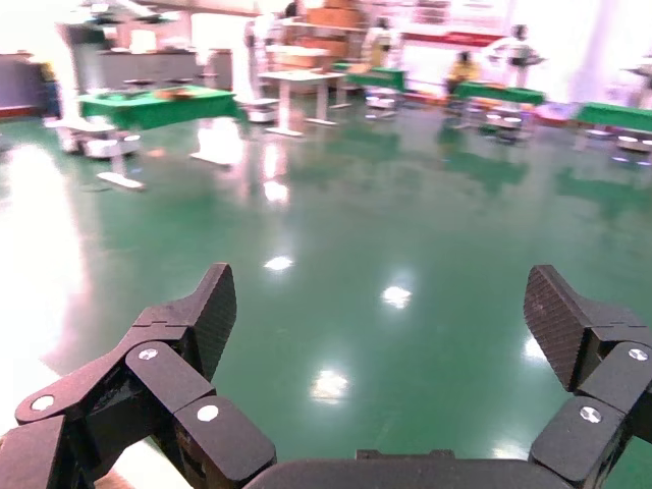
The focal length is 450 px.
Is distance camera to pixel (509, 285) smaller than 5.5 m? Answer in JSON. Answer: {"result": true}
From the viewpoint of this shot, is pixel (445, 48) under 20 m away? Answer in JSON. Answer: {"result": true}
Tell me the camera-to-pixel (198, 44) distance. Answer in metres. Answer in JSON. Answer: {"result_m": 5.76}
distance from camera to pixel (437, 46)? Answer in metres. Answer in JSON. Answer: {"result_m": 7.22}
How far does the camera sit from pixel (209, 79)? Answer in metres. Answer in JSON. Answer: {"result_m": 5.98}
